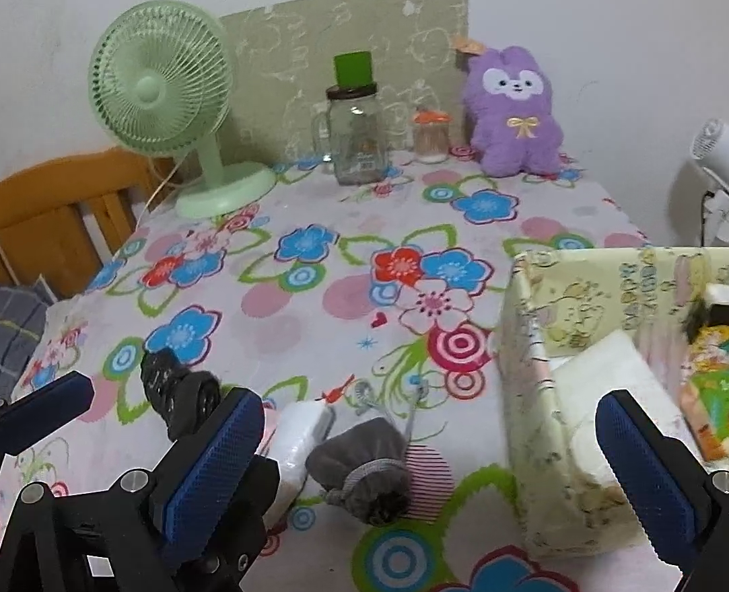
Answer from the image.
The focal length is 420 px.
(1) Not the pixel distance, the real one: how far is the spot at pixel (246, 234) from the spot at pixel (423, 566)?
A) 68.9 cm
B) 43.4 cm
Solution: B) 43.4 cm
(2) what depth is the spot at pixel (336, 210) at
A) 53.0 cm
B) 30.0 cm
C) 93.4 cm
Solution: A) 53.0 cm
(3) Of the spot at pixel (423, 566) and the spot at pixel (559, 116), which one is farther from the camera?
A) the spot at pixel (559, 116)
B) the spot at pixel (423, 566)
Solution: A) the spot at pixel (559, 116)
(4) Which one's nearer, the spot at pixel (444, 255) or the spot at pixel (246, 234)?
A) the spot at pixel (246, 234)
B) the spot at pixel (444, 255)
Solution: B) the spot at pixel (444, 255)
(5) Compute the depth of the spot at pixel (152, 151) in camera coordinates.
A) 34.0 cm
B) 23.1 cm
C) 50.0 cm
Solution: C) 50.0 cm
(6) Report the depth value at the spot at pixel (368, 297).
A) 38.0 cm
B) 23.0 cm
Solution: A) 38.0 cm
